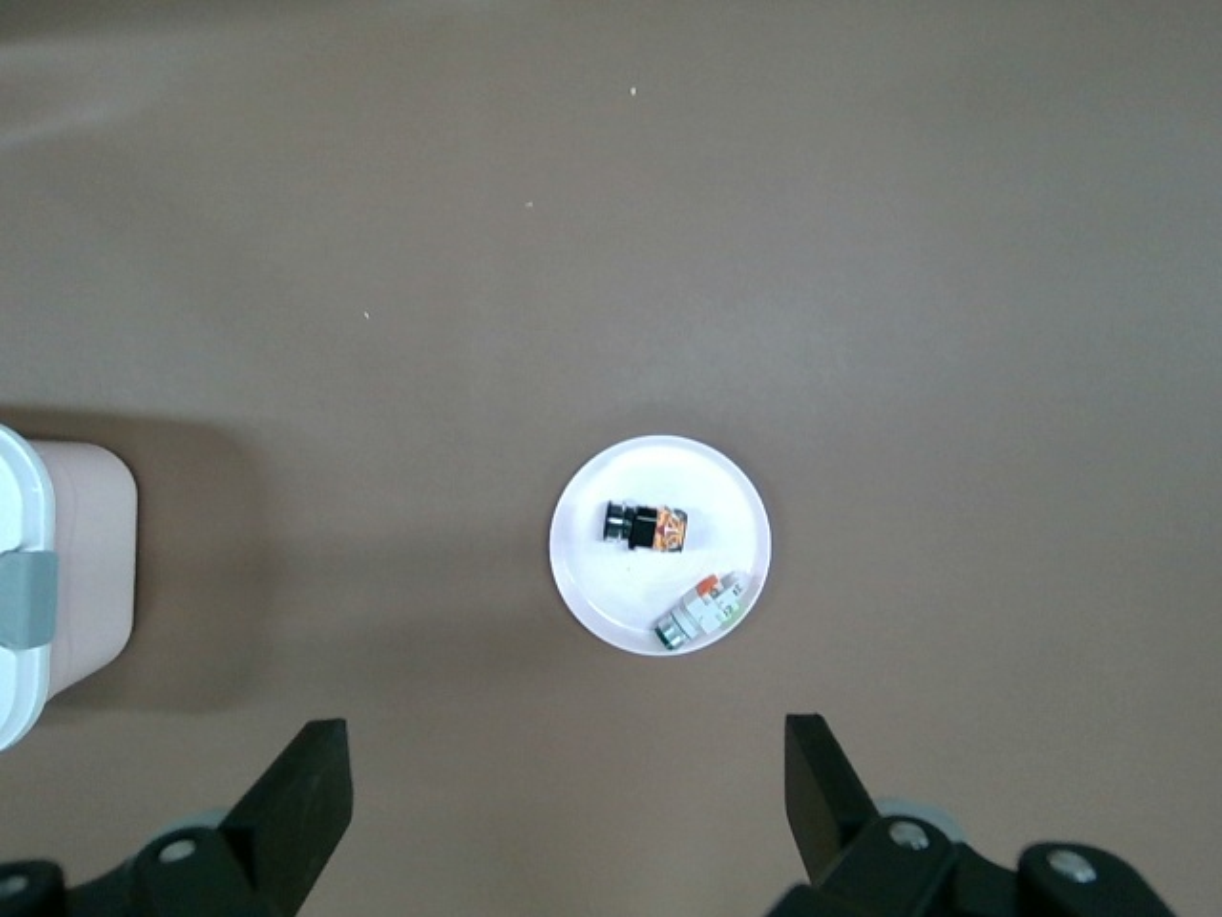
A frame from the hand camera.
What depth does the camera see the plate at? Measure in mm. about 633 millimetres
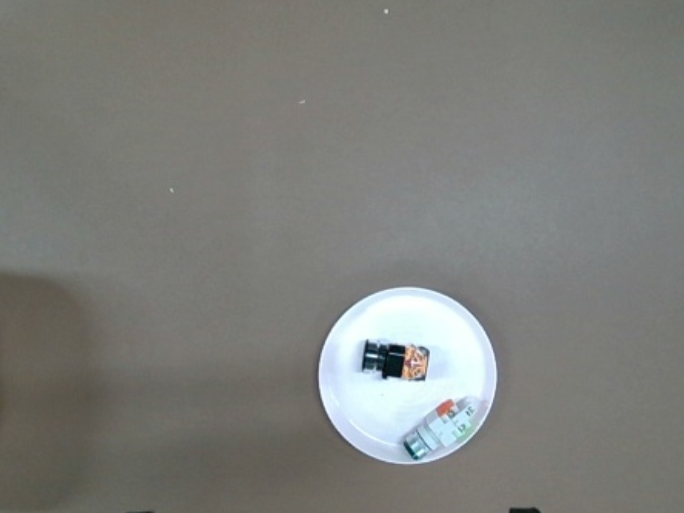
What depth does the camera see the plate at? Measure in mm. about 635 millimetres
